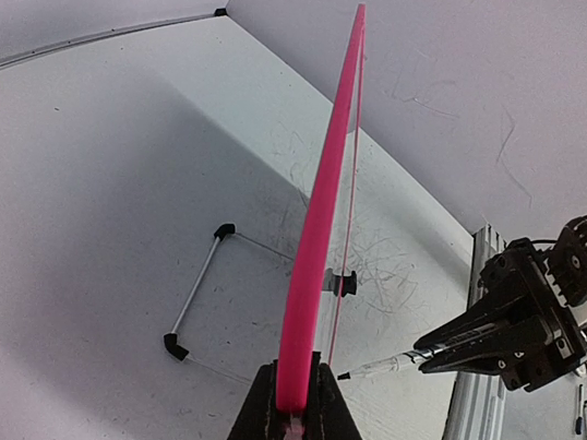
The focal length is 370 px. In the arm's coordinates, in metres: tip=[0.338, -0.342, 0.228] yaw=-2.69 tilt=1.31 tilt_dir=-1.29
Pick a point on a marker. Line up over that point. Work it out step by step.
Marker: at (411, 358)
Where the gripper would land: (149, 437)
Offset right in the picture: about 0.106 m
Offset up in the picture: about 0.038 m
Picture right, in the arm's axes = (cos(yaw), sin(yaw)) = (cos(-2.69), sin(-2.69)) = (-0.900, -0.436)
Picture up, in the arm's axes = (-sin(yaw), cos(yaw)) = (0.436, -0.900)
Move = offset right * picture right + offset up * picture up = 0.106 * (-0.900, -0.436) + 0.038 * (0.436, -0.900) = (-0.079, -0.080) m
Goal = tip + move = (0.338, -0.342) + (-0.079, -0.080) = (0.259, -0.422) m
Length of the move = sqrt((-0.079)^2 + (-0.080)^2) = 0.112 m
Lined up already (within 0.02 m)? 0.112 >= 0.02, so no
